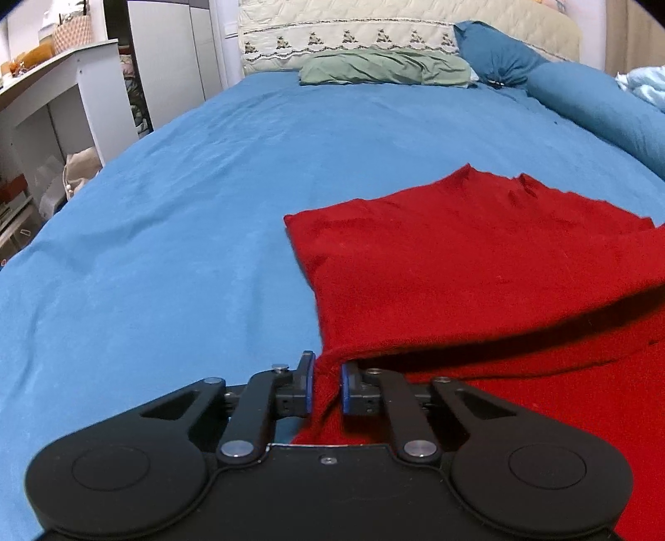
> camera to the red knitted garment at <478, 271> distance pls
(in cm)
~18.2 cm
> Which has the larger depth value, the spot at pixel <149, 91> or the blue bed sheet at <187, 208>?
the spot at pixel <149, 91>
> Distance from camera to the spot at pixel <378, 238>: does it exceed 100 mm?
yes
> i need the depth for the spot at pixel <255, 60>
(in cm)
~112.8 cm
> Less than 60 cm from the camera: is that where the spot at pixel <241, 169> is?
yes
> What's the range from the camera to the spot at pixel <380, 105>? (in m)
~0.567 m
